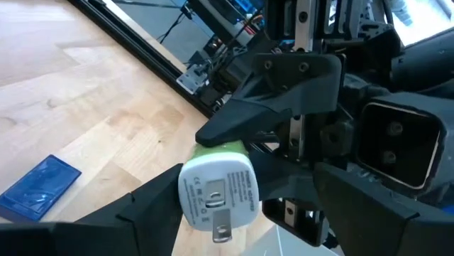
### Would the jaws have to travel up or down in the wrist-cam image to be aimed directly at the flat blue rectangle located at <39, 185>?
Down

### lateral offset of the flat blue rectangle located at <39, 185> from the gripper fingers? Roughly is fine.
18 cm left

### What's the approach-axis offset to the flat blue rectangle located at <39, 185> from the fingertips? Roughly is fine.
8 cm

